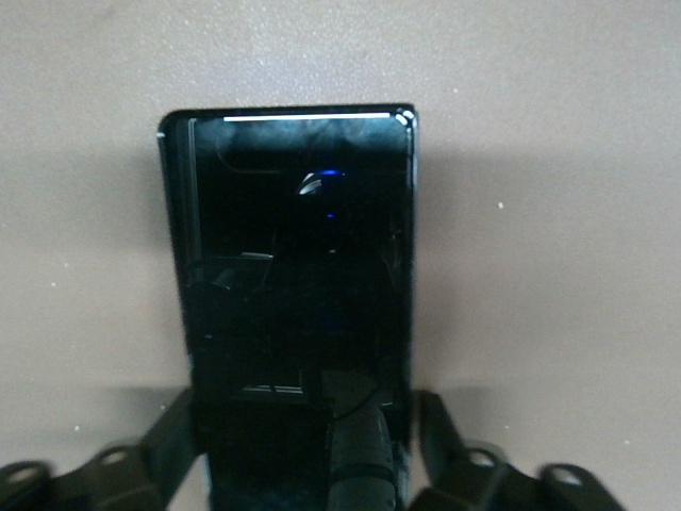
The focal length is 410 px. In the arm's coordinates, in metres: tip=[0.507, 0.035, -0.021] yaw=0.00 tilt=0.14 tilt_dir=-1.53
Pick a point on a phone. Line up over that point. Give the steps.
Phone: pixel (292, 199)
Where the gripper would land: (316, 407)
Error right in the image ≈ -0.003 m
Error up in the image ≈ 0.085 m
Image right, in the arm's axes = (cos(yaw), sin(yaw)) = (cos(0.00), sin(0.00)) = (1.000, 0.000)
Image up, in the arm's axes = (-sin(yaw), cos(yaw)) = (0.000, 1.000)
Move = error right × image right + error up × image up = -0.003 × (1.000, 0.000) + 0.085 × (0.000, 1.000) = (-0.003, 0.085) m
New position = tip + move = (0.507, 0.035) + (-0.003, 0.085) = (0.504, 0.120) m
Distance to move = √((-0.003)² + 0.085²) = 0.085 m
Already lined up (within 0.02 m)? 0.085 ≥ 0.02, so no
